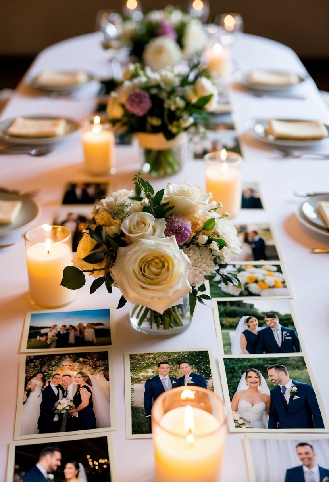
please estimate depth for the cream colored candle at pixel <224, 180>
Close to 1173 millimetres.

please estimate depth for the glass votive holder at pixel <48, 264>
Close to 982 millimetres.

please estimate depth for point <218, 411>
Close to 744 millimetres.

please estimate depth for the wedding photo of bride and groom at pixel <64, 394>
Close to 881 millimetres.

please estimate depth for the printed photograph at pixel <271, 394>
Close to 871 millimetres.

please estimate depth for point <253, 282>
Close to 1053 millimetres.

